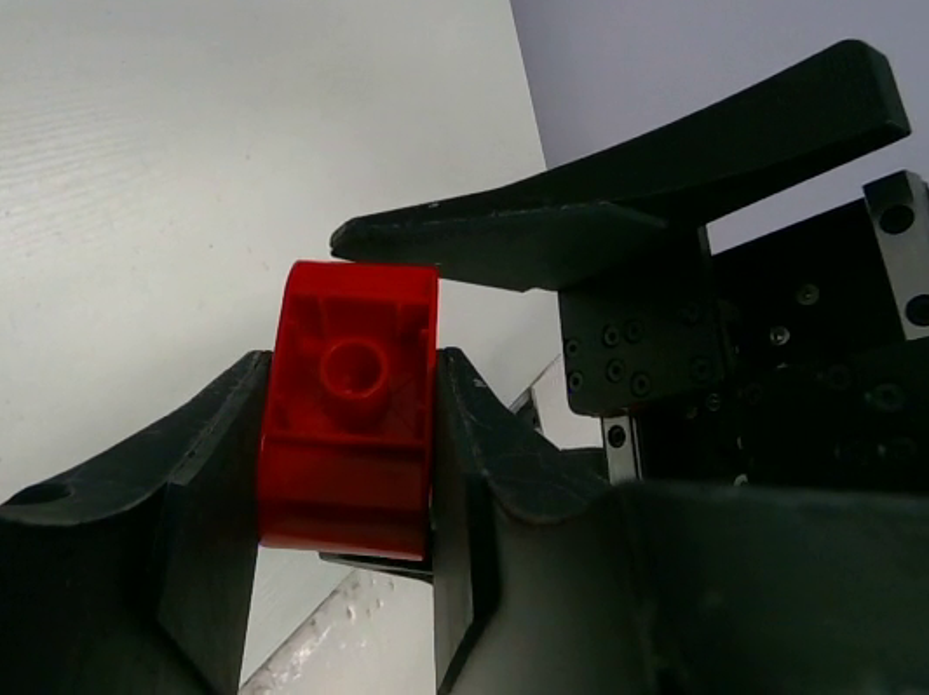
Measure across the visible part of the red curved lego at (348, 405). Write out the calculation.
Real size: about 5.5 cm
Endpoints: (341, 550), (355, 263)
Apparent size = sqrt((355 - 341)^2 + (550 - 263)^2) = 287 px
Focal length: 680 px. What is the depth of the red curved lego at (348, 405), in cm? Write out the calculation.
Distance from the camera = focal length * real size / apparent size = 680 * 5.5 / 287 = 13.0 cm
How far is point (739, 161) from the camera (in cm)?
14.0
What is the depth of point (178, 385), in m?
0.373
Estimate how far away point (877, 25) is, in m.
0.547
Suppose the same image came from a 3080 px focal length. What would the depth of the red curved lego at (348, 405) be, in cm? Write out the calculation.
Distance from the camera = focal length * real size / apparent size = 3080 * 5.5 / 287 = 59.0 cm
